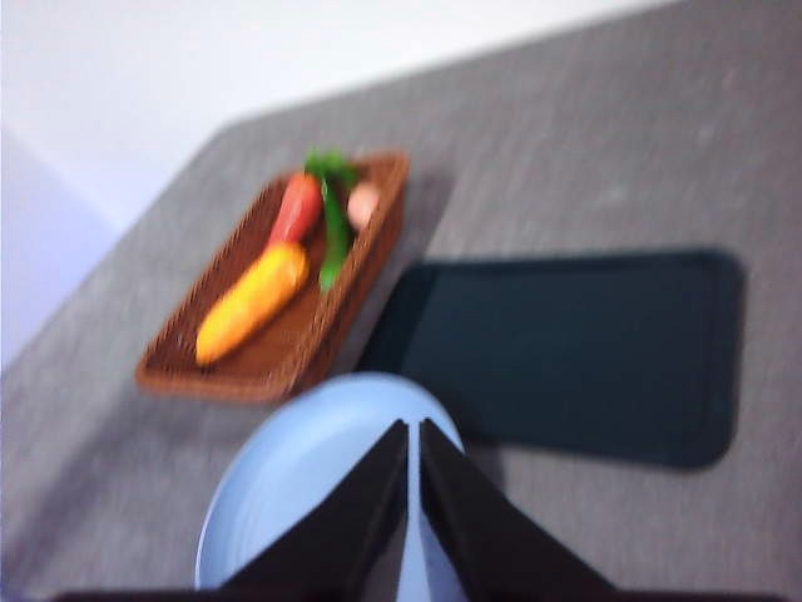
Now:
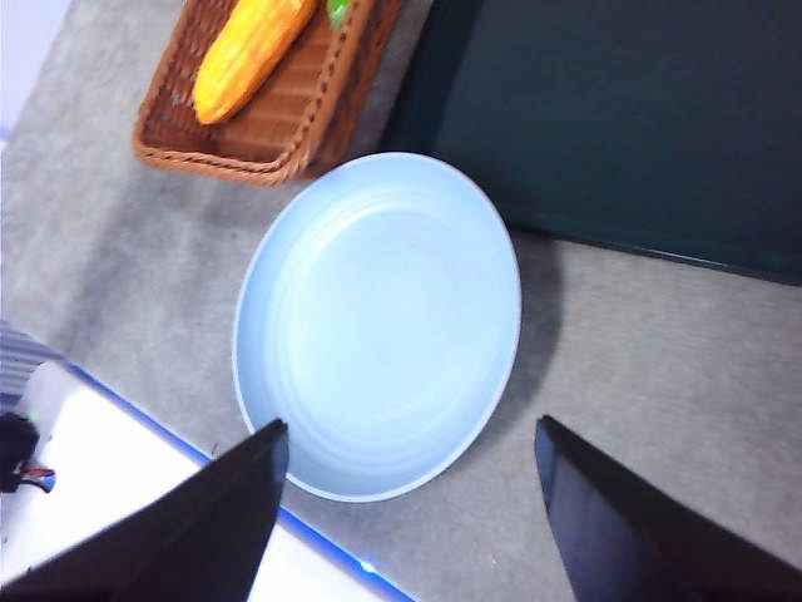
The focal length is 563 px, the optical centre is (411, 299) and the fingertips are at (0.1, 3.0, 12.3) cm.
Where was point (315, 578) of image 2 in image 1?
out of view
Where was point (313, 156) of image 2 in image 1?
[299, 379]
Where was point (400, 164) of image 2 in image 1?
[373, 382]
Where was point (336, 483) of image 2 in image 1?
out of view
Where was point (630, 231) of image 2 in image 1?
[555, 437]
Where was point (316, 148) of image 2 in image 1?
[302, 373]
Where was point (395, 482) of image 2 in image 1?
out of view
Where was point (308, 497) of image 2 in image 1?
out of view
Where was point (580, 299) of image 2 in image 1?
[520, 491]
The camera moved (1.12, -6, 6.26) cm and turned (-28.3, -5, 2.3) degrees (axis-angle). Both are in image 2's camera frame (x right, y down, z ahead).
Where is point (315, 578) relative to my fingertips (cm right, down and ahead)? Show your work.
Match in image 1: out of view, so can't triangulate
Depth: about 32.0 cm
Right of the camera = (x - centre x) * depth / focal length = (315 - 411) * 32.0 / 563 = -5.5 cm
Down from the camera = (y - centre y) * depth / focal length = (578 - 299) * 32.0 / 563 = 15.9 cm
From the fingertips = (right, down, depth) - fingertips = (-5.5, 15.9, 32.0) - (0.1, 3.0, 12.3) = (-5.6, 12.9, 19.7) cm
Is that point where the fingertips would close? no
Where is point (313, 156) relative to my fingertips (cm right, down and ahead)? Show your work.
Match in image 1: (299, 379)
Lens distortion: small
Without the rotation = (299, 379) rotated by (28.3, 5, -2.3) degrees = (343, 96)
Parallax in y = 96 - 156 = -60 px
Pixels from centre = 96 - 299 = -203 px
Depth = (focal length * move down - pixels from centre * move ahead) / parallax = (563 * (-6) - (-203) * 6.26) / (-60) = (-3378 - (-1270.78)) / (-60) = -2107.22 / (-60) = 35.1 cm
Right of the camera = (x - centre x) * depth / focal length = (313 - 411) * 35.1 / 563 = -6.1 cm
Down from the camera = (y - centre y) * depth / focal length = (156 - 299) * 35.1 / 563 = -8.9 cm
From the fingertips = (right, down, depth) - fingertips = (-6.1, -8.9, 35.1) - (0.1, 3.0, 12.3) = (-6.2, -11.9, 22.8) cm
Is that point where the fingertips would close? no
